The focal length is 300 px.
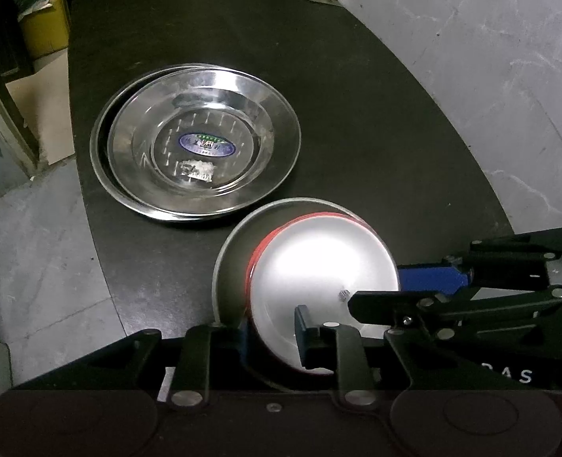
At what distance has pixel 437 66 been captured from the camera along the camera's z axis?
0.356 meters

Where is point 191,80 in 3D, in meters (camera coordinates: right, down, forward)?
(-0.081, -0.137, 0.238)

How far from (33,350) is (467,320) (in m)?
1.116

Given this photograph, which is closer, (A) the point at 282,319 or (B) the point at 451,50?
(A) the point at 282,319

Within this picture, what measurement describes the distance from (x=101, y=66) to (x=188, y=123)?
0.499 ft

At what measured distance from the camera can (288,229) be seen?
148 millimetres

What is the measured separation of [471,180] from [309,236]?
0.314m

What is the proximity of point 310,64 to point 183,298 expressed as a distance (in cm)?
30.7

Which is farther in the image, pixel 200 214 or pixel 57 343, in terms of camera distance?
pixel 57 343

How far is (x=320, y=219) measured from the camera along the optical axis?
0.153 meters

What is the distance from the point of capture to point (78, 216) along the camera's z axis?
2.834 feet

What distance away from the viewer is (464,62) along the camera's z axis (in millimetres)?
312

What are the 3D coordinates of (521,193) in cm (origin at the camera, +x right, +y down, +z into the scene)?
(34.4, -5.4, 31.6)

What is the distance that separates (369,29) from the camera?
42.5cm

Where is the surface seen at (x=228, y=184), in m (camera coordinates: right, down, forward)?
(-0.040, -0.034, 0.222)

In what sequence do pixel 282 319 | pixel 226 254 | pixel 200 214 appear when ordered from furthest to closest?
pixel 200 214
pixel 226 254
pixel 282 319

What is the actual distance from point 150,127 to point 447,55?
41.0cm

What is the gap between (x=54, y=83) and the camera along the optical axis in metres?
0.998

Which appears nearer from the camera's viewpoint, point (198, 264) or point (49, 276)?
point (198, 264)

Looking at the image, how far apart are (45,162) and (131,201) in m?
1.112

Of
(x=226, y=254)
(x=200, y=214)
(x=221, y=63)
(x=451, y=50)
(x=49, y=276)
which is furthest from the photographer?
(x=49, y=276)

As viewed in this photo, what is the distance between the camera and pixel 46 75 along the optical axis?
39.47 inches

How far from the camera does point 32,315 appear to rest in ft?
2.286
